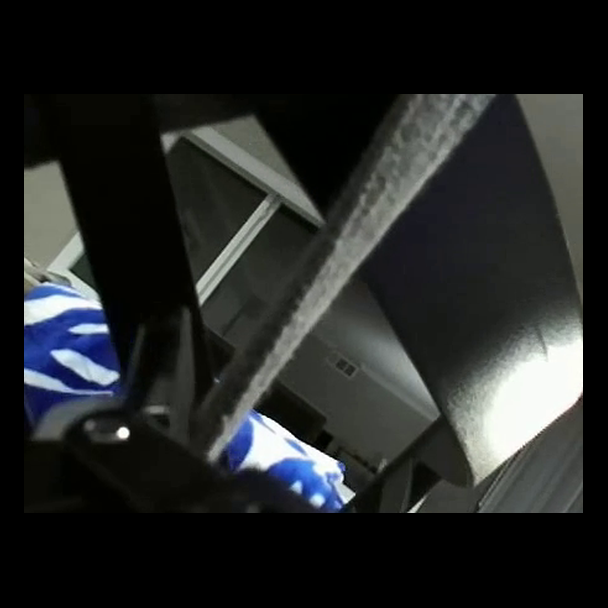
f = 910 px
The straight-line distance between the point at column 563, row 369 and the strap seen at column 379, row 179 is 0.14 meters.
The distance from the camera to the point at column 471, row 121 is 0.19 meters.
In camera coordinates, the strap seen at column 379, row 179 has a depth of 0.17 meters.
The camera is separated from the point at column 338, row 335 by 4.85 meters.
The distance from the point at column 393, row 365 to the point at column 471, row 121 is 4.65 meters.
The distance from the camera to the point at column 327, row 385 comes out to 4.80 meters.
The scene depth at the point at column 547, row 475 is 4.47 meters.
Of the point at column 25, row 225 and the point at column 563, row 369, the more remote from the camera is the point at column 25, row 225.
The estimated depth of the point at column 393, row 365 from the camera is 4.80 meters.
